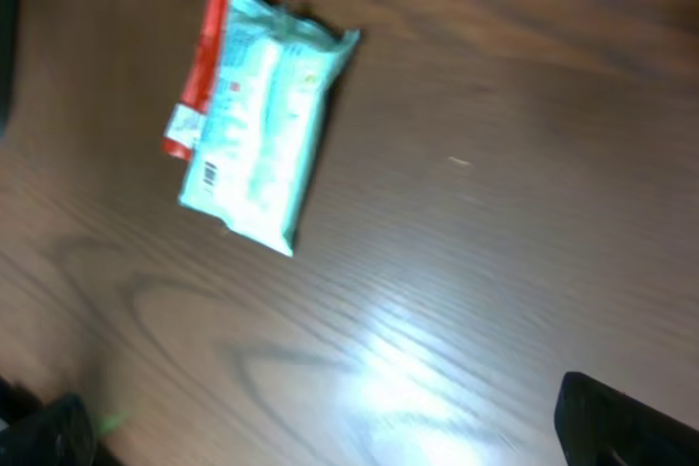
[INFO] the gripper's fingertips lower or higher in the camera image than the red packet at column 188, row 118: lower
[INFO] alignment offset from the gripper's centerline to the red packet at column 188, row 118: left 8.0 centimeters, then up 2.7 centimeters
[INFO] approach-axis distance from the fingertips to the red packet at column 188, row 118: 23.2 centimeters
